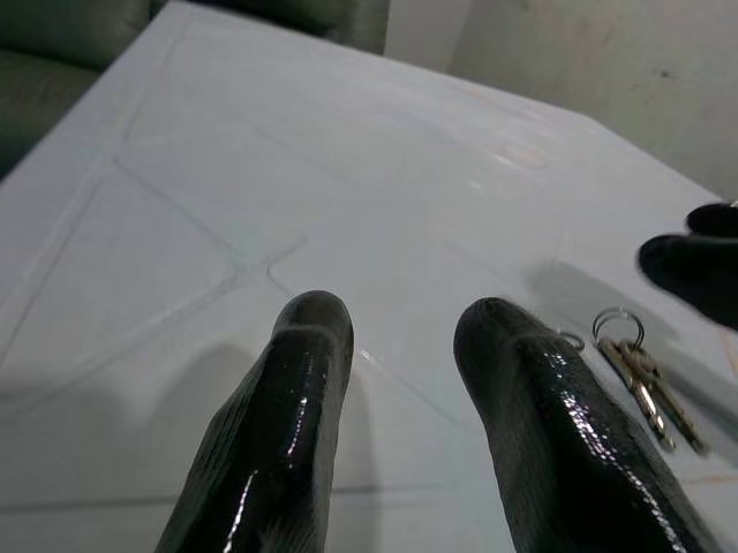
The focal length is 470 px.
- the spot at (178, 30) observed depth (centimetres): 52.7
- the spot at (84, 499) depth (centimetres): 10.1
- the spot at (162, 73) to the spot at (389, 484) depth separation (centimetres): 24.9
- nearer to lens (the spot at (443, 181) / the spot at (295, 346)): spot at (295, 346)
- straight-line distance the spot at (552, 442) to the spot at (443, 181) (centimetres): 31.0
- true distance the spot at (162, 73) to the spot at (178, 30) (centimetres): 19.5
